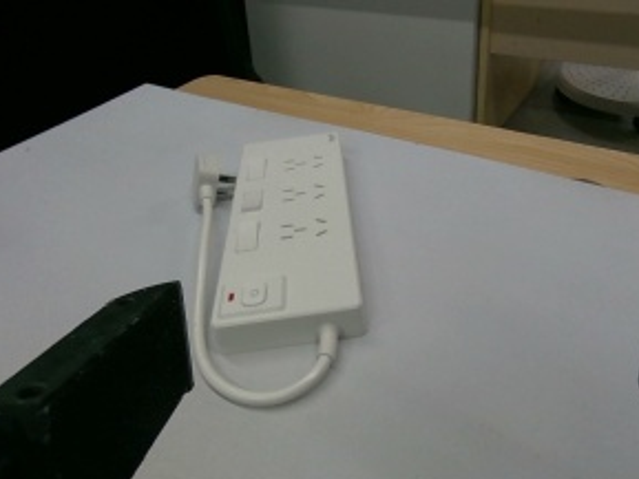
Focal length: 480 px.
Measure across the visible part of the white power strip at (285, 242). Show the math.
True span ~ 8.3 cm
Edge pixels: (223, 251), (350, 234)
Span in the image = sqrt((350 - 223)**2 + (251 - 234)**2) = 128 px
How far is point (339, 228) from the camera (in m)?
0.320
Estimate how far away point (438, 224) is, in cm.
35.3
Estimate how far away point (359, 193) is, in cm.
39.4
